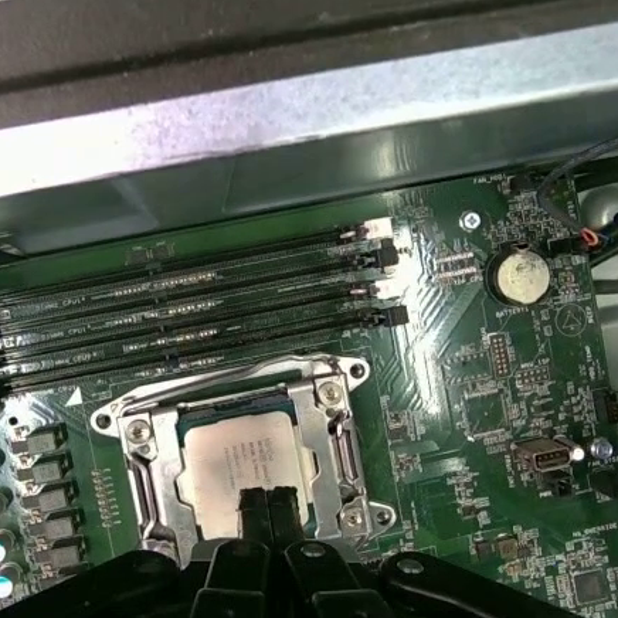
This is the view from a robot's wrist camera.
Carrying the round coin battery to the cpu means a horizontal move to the left in the frame.
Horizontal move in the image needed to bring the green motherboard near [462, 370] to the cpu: left.
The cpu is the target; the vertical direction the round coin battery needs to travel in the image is down.
